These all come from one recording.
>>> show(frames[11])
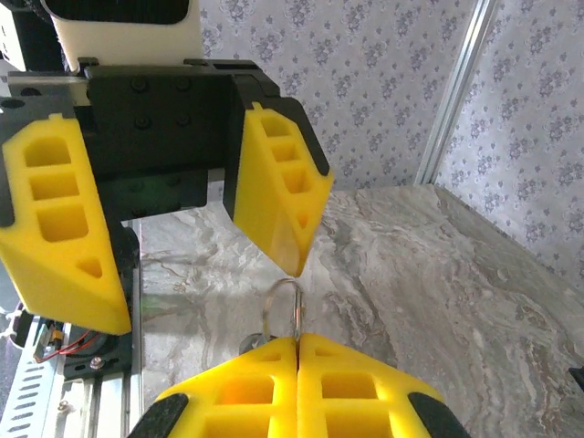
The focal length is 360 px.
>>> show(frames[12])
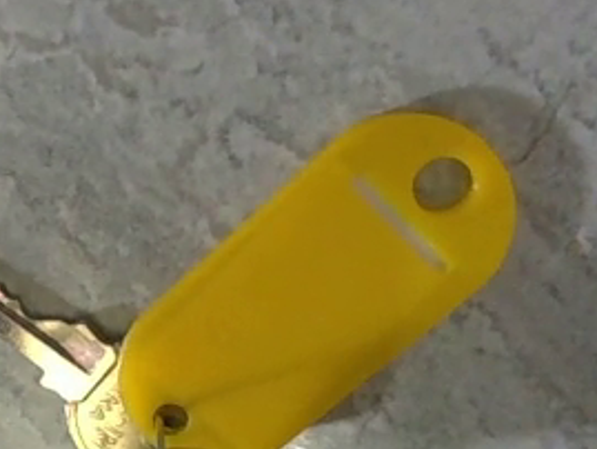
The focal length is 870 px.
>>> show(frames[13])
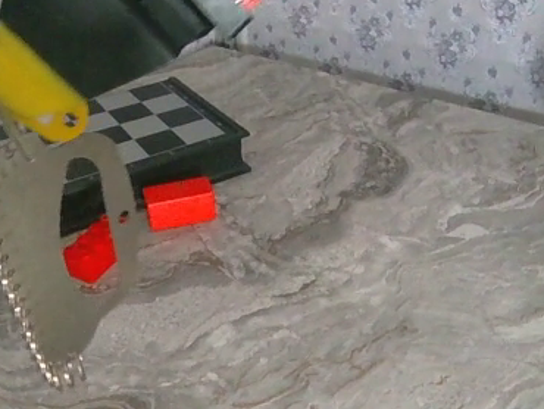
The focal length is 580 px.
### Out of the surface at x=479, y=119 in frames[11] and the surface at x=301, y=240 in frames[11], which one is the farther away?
The surface at x=479, y=119 in frames[11]

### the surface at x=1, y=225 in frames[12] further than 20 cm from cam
No

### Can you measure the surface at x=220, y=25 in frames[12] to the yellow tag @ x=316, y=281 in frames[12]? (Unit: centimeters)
2.8 cm

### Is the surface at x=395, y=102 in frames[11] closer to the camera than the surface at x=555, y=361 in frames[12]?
No

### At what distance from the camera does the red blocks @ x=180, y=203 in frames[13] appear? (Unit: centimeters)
50.2 cm

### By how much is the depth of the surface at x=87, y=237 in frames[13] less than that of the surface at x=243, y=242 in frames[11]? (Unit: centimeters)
17.1 cm

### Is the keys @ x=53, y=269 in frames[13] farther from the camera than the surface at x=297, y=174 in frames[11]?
Yes

